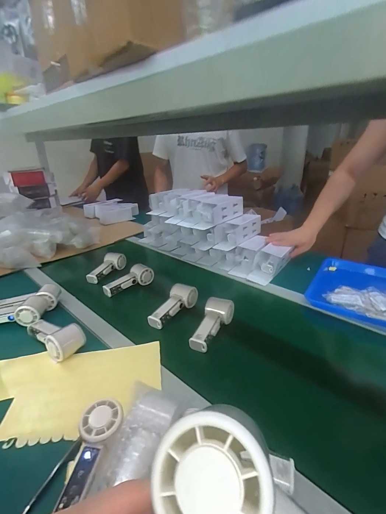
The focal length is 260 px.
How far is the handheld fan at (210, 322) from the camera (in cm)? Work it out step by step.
Opposite edges: (225, 299), (200, 352)
Actual size ≈ 13.4 cm
Apparent size = √((225 - 200)² + (352 - 299)²) = 59 px
Depth = focal length · actual size / apparent size = 260 · 13.4 / 59 = 59.1 cm
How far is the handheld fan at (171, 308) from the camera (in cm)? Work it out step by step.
Opposite edges: (192, 286), (157, 329)
Actual size ≈ 14.2 cm
Apparent size = √((192 - 157)² + (329 - 286)²) = 55 px
Depth = focal length · actual size / apparent size = 260 · 14.2 / 55 = 67.1 cm
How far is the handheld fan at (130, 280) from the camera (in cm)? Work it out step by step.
Opposite edges: (102, 289), (154, 272)
Actual size ≈ 16.7 cm
Apparent size = √((154 - 102)² + (289 - 272)²) = 55 px
Depth = focal length · actual size / apparent size = 260 · 16.7 / 55 = 78.9 cm
